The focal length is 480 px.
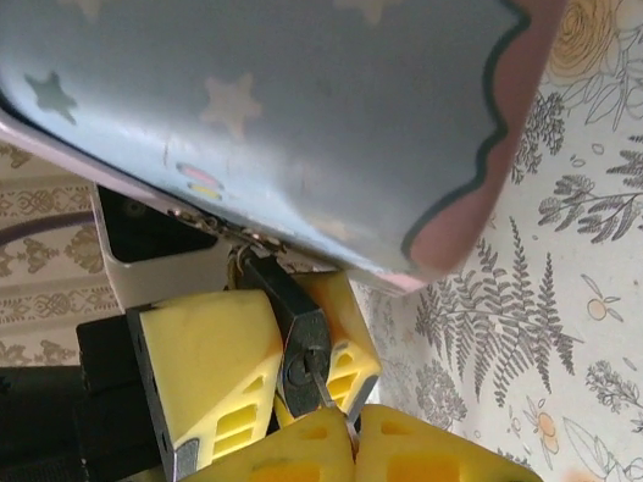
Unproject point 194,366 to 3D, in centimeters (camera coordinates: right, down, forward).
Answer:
(-2.9, 2.9, 11.1)

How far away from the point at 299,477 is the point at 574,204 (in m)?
0.151

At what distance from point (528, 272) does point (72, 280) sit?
2.109 ft

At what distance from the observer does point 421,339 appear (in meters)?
0.330

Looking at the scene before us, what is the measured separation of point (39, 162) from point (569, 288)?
688mm

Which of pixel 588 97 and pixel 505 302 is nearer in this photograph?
pixel 588 97

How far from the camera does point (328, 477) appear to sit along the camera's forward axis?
2.59 inches

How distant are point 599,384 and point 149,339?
15.9cm

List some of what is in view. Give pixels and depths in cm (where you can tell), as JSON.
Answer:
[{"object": "pale-blue cartoon tin", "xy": [258, 90]}, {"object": "key", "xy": [326, 399]}, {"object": "small dark padlock", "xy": [299, 323], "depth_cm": 10.5}]

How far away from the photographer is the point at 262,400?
0.113 m

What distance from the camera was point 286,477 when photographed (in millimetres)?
72

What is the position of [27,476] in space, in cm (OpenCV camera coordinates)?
(-10.7, 8.6, 17.7)

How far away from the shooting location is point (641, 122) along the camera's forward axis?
14.2 cm

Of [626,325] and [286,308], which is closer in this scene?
[286,308]

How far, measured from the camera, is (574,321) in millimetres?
180

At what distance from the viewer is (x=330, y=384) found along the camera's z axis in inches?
5.21

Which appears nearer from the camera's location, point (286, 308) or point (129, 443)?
point (286, 308)

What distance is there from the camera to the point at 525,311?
0.210 m
